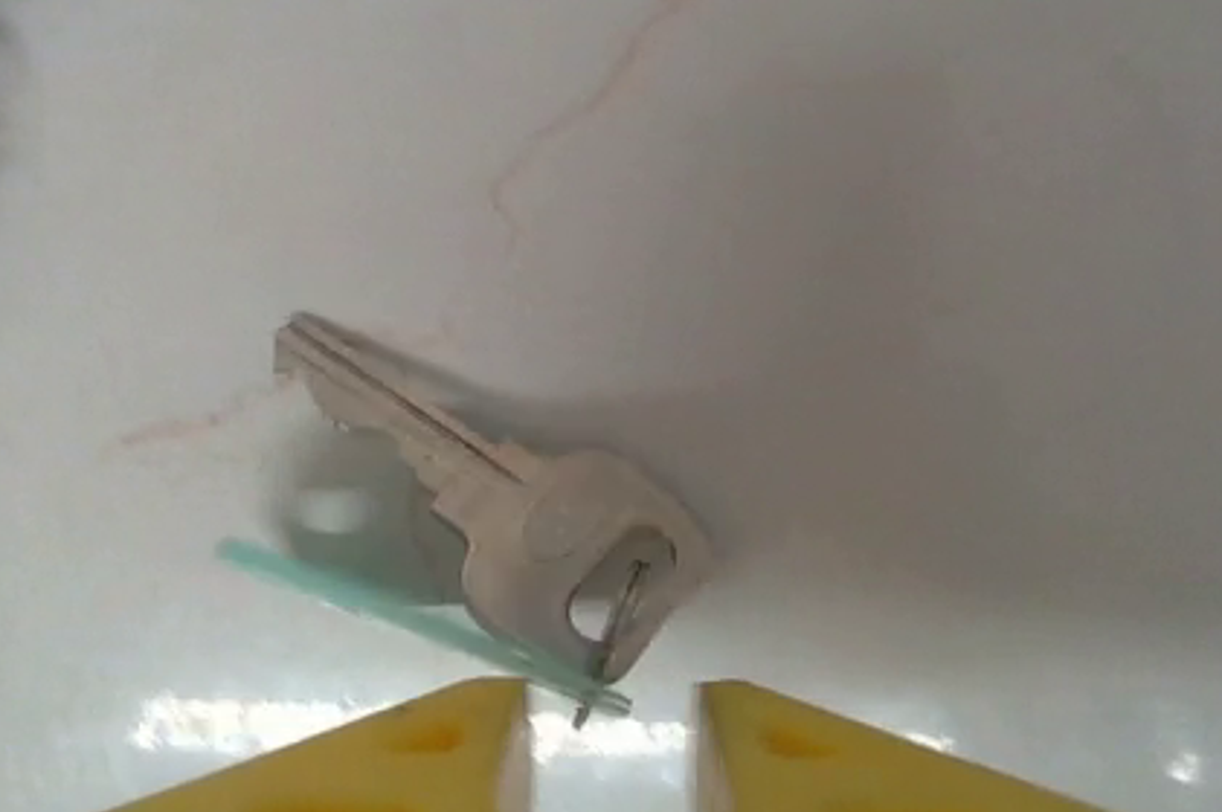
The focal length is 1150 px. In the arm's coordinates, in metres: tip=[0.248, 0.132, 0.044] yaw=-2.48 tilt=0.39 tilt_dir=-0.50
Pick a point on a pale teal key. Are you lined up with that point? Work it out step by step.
Pale teal key: at (497, 494)
Spot straight below the gripper: (659, 605)
Gap right in the picture ≈ -0.019 m
Gap up in the picture ≈ 0.011 m
Picture right, in the arm's axes = (cos(yaw), sin(yaw)) = (cos(-2.48), sin(-2.48)) = (-0.789, -0.614)
Picture up, in the arm's axes = (-sin(yaw), cos(yaw)) = (0.614, -0.789)
Move = gap right · picture right + gap up · picture up = -0.019 · (-0.789, -0.614) + 0.011 · (0.614, -0.789) = (0.022, 0.003) m
New position = tip + move = (0.248, 0.132) + (0.022, 0.003) = (0.270, 0.135) m
Length of the move = √(0.022² + 0.003²) = 0.022 m
Lined up (within 0.02 m)? 0.022 ≥ 0.02, so no
